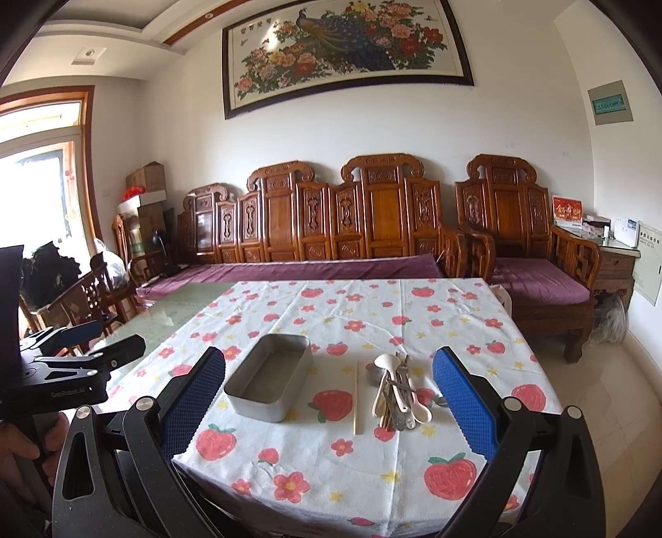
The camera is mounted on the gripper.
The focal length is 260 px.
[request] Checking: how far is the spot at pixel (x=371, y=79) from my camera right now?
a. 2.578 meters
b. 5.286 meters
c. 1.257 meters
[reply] c
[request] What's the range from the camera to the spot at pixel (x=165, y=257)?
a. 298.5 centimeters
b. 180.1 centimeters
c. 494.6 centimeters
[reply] b
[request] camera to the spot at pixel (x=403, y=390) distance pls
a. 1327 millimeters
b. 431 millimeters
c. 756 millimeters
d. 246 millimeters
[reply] b
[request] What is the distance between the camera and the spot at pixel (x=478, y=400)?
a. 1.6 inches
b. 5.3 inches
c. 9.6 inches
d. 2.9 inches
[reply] d
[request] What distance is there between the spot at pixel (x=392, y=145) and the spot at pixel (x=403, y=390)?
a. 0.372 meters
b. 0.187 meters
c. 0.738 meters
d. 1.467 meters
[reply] d
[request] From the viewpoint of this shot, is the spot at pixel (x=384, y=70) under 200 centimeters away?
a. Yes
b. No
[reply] a
